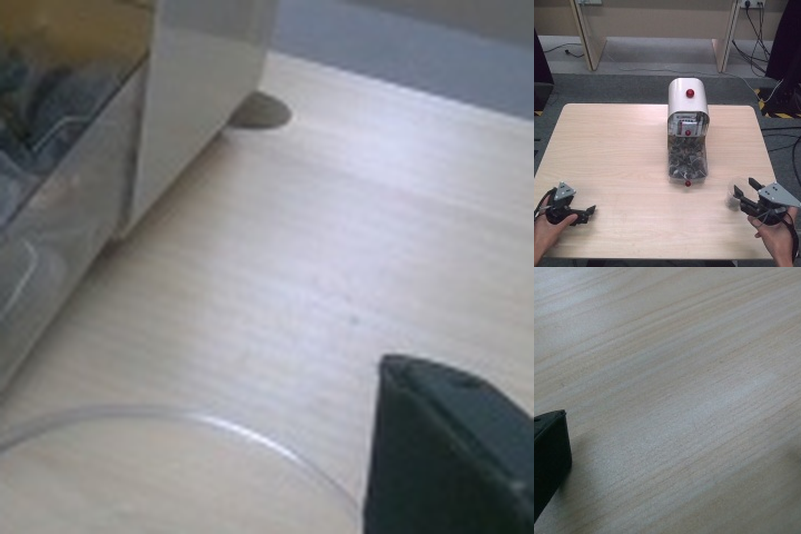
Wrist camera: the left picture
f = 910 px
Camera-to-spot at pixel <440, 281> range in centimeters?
37.3 cm or so.
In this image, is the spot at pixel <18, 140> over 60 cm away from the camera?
Nope.
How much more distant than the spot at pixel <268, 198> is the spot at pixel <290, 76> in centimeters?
Looks like 11.2 cm.
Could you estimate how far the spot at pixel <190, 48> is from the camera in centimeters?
It's 32.1 cm away.
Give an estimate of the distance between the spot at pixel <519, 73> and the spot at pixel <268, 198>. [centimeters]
Somewhere around 155.4 cm.
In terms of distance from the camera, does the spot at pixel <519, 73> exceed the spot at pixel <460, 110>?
Yep.
